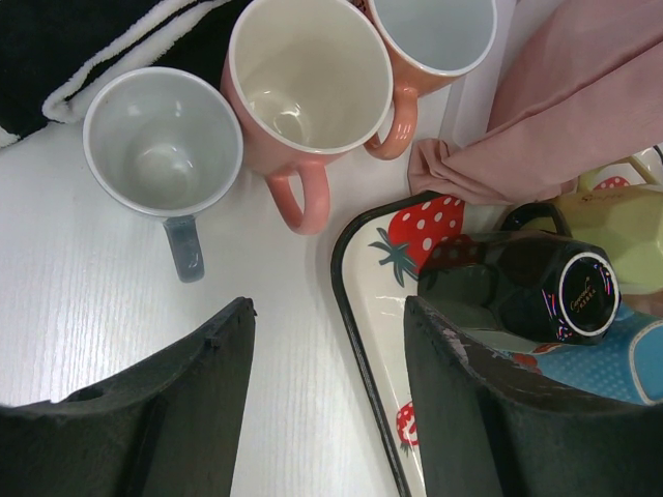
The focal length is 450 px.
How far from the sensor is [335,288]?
11.86 inches

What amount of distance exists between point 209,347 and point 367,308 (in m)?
0.23

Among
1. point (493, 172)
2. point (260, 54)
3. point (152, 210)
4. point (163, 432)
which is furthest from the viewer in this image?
point (493, 172)

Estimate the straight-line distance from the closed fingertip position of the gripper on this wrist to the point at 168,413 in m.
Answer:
0.08

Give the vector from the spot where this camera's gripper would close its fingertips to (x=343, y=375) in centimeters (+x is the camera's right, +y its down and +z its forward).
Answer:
(1.0, 7.0, 16.4)

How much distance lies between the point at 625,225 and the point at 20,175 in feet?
1.22

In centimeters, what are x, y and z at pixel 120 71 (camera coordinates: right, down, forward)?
(-10.7, -9.0, 22.7)

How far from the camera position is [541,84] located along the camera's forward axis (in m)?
0.28

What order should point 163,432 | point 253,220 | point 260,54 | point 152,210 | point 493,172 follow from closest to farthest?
1. point 163,432
2. point 152,210
3. point 260,54
4. point 493,172
5. point 253,220

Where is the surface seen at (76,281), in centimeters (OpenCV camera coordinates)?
(-15.0, 1.9, 26.1)

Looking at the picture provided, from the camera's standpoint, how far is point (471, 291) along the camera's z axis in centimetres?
28.4

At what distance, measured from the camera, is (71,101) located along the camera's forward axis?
22.1 centimetres

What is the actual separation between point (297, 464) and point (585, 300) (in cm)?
20.8

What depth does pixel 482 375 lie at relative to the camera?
8.2 centimetres

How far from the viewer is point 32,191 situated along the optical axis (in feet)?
0.84

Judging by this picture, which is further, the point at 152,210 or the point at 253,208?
the point at 253,208

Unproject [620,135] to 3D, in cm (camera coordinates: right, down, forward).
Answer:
(13.9, -5.5, 21.4)

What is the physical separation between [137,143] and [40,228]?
0.07m

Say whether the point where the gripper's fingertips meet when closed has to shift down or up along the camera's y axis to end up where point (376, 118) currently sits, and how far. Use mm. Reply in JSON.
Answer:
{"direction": "up", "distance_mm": 84}

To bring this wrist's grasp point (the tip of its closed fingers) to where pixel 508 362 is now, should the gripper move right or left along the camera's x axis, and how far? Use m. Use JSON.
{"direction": "right", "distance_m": 0.037}

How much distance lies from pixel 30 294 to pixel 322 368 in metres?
0.18

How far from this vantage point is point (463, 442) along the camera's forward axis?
3.17 inches

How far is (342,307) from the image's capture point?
0.30 m

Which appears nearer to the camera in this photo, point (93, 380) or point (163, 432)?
point (163, 432)

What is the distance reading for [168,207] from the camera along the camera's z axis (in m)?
0.27

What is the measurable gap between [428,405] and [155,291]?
0.701ft
